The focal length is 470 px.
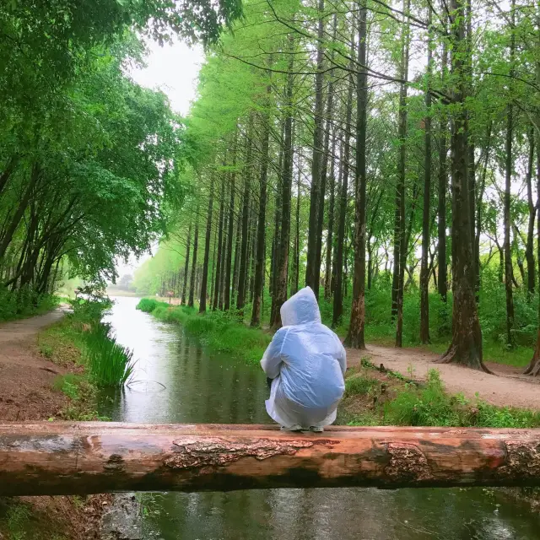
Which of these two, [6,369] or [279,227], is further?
[279,227]

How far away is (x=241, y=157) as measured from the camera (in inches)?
778

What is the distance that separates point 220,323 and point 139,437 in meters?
16.9

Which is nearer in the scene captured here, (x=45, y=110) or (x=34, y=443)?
(x=34, y=443)

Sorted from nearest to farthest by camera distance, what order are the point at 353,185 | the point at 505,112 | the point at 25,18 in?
the point at 25,18 < the point at 505,112 < the point at 353,185

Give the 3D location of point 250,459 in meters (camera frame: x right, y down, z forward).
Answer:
(-0.14, 1.37, 3.39)

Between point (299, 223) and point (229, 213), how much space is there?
17.4 feet

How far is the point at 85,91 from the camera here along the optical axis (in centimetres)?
1265

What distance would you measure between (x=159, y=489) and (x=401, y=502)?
120 inches

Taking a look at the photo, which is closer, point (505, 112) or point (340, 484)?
point (340, 484)

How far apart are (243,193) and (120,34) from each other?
16453 mm

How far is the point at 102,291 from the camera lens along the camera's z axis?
22.9 metres

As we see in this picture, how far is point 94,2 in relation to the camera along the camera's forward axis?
5.19m

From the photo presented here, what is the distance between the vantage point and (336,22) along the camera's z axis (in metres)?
15.4

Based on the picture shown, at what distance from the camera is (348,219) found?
26969 millimetres

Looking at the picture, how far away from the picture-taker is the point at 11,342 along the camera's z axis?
35.0ft

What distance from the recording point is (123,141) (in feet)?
52.7

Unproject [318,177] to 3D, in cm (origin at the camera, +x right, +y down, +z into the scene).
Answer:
(176, -335, 1706)

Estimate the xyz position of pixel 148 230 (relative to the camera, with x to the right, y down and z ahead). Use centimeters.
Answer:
(-501, -162, 1945)

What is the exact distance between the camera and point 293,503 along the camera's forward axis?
5.04 meters

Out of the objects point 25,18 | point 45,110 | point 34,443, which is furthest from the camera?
point 45,110

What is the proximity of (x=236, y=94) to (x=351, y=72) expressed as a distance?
19.3 ft

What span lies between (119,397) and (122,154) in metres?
10.1
